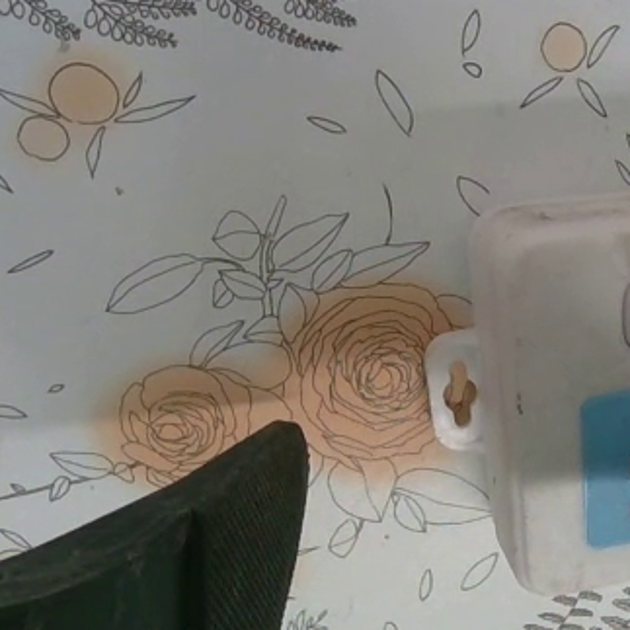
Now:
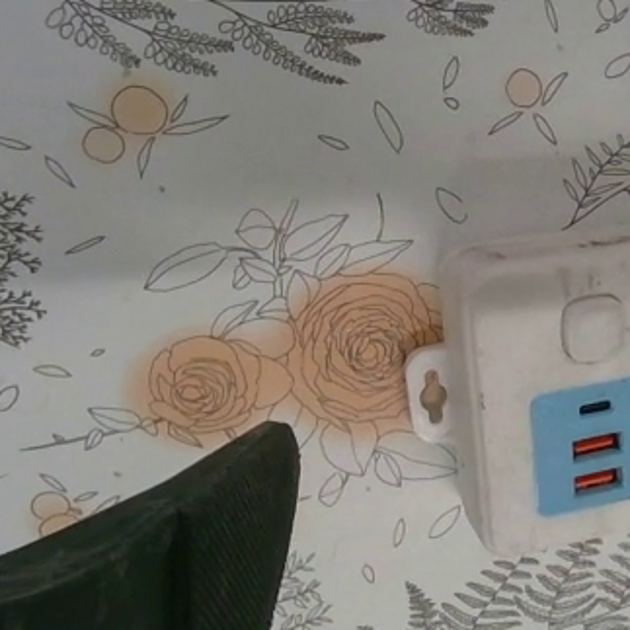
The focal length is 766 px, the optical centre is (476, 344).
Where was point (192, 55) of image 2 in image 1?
[144, 22]
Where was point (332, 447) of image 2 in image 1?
[342, 490]
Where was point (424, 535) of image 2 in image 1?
[455, 587]
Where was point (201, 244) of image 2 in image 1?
[171, 256]
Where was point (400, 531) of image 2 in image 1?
[427, 583]
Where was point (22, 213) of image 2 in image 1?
out of view
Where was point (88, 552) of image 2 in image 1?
on the gripper
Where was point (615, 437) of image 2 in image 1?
out of view
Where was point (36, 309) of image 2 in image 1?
out of view
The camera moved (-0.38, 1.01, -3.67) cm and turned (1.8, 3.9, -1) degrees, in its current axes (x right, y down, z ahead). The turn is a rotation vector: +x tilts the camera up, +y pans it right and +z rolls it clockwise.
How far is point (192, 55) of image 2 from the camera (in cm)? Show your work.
Same point in image 1: (144, 22)
Lens distortion: small
Without the rotation = (144, 22) rotated by (-1.8, -3.9, 1) degrees = (91, 34)
Shift in x = 91 - 192 = -101 px
Pixels from centre = 91 - 476 = -385 px
Depth = (focal length * move right - pixels from centre * move ahead) / shift = (766 * (-0.38) - (-385) * (-3.67)) / (-101) = (-291.08 - 1412.95) / (-101) = -1704.03 / (-101) = 16.9 cm
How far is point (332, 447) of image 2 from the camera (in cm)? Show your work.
Same point in image 1: (342, 490)
Lens distortion: small
Without the rotation = (342, 490) rotated by (-1.8, -3.9, 1) degrees = (284, 515)
Shift in y = 515 - 447 = 68 px
Pixels from centre = 515 - 344 = 171 px
Depth = (focal length * move down - pixels from centre * move ahead) / shift = (766 * 1.01 - 171 * (-3.67)) / 68 = (773.66 - (-627.57)) / 68 = 1401.23 / 68 = 20.6 cm
